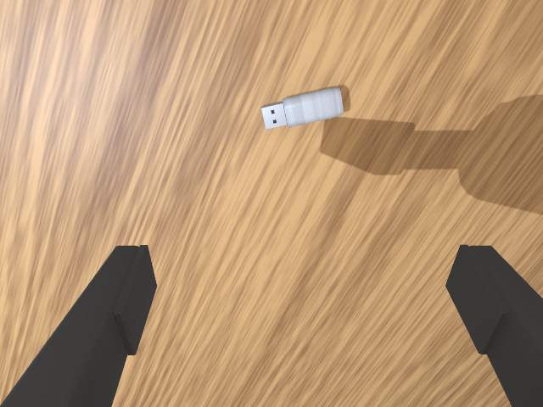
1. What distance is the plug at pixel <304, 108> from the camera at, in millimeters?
208 millimeters
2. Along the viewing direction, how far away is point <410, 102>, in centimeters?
22 centimeters
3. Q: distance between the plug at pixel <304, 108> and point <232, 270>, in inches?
5 inches
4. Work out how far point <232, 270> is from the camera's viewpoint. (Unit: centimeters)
26 centimeters
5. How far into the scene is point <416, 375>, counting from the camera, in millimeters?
307 millimeters
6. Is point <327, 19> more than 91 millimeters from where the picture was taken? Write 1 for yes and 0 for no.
1
